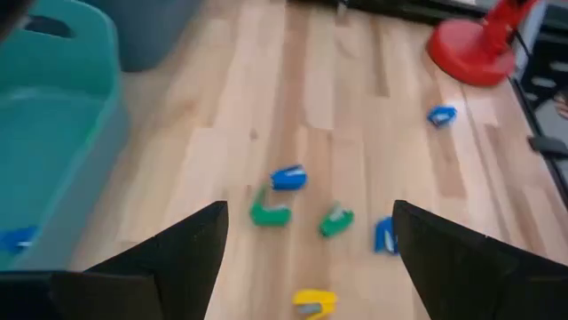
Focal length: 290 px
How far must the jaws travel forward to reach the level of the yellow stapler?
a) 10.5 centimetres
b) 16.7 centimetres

a) 10.5 centimetres

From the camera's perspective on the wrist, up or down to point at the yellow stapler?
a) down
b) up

a) down

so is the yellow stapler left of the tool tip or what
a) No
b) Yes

a) No

